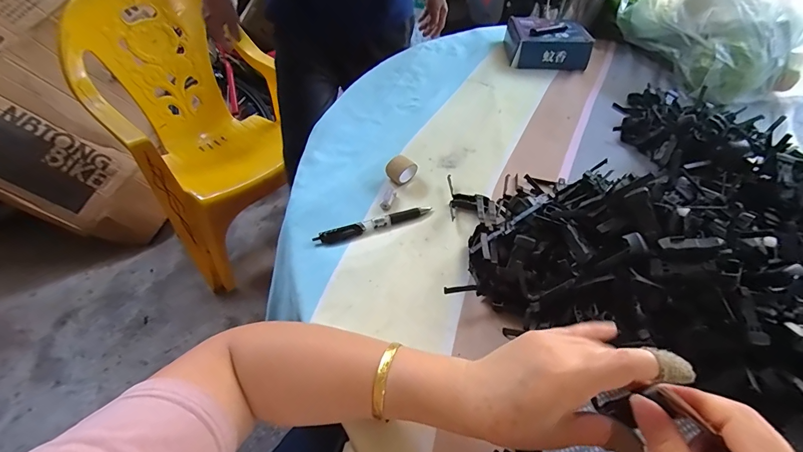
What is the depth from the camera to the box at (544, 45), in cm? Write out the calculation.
Edges: (503, 42), (593, 46)
Physical size parallel to the image plane ≈ 18.3 cm
Size in the image = √((593 - 503)² + (46 - 42)²) = 90 px
Focal length ≈ 380 px
Depth = focal length · physical size / size in the image = 380 · 18.3 / 90 = 77.3 cm
